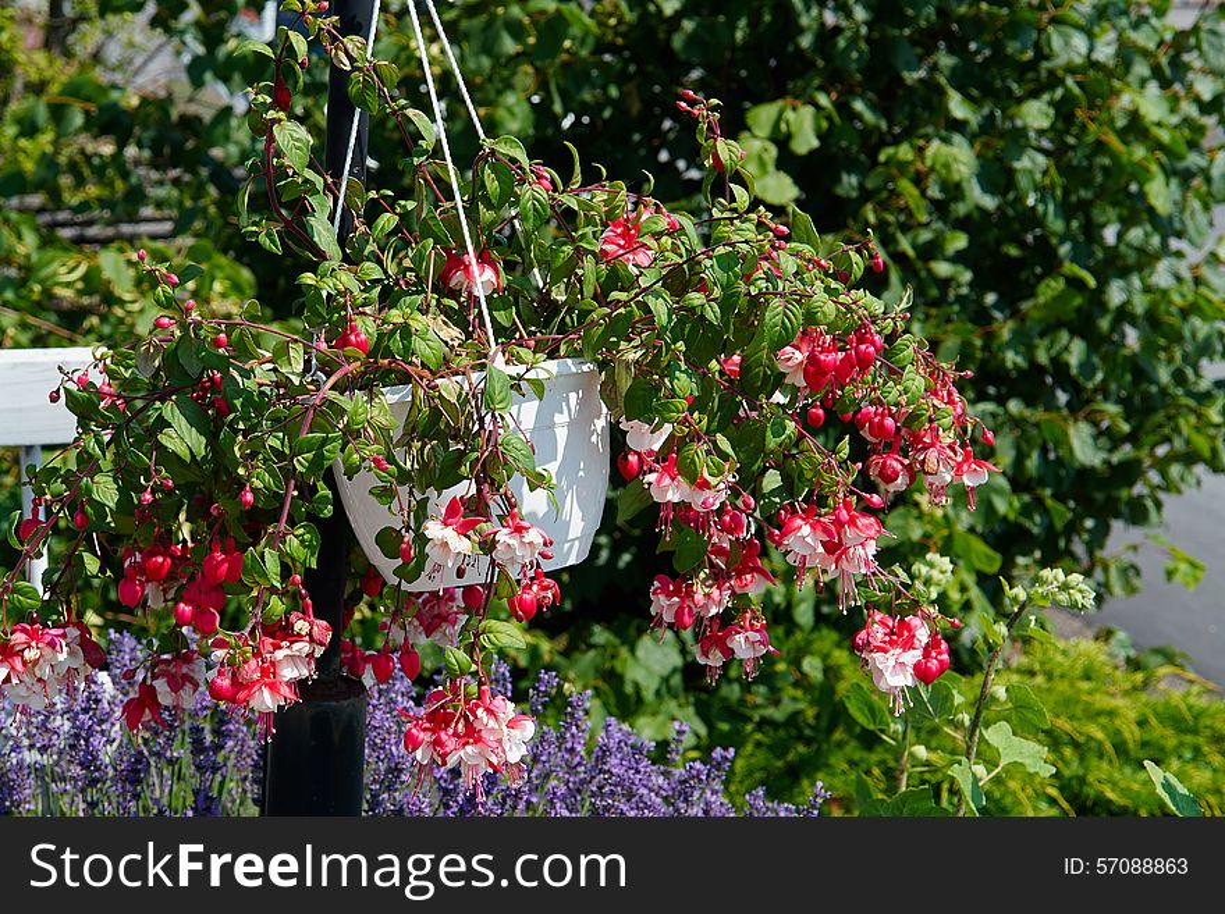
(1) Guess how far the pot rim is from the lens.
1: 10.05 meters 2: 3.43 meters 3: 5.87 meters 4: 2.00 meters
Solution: 4: 2.00 meters
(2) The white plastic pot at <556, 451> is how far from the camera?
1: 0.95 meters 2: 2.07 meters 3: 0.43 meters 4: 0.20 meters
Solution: 2: 2.07 meters
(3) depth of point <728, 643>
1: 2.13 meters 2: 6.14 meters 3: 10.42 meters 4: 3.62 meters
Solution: 1: 2.13 meters
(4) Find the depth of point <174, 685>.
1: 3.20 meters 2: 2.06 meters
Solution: 2: 2.06 meters
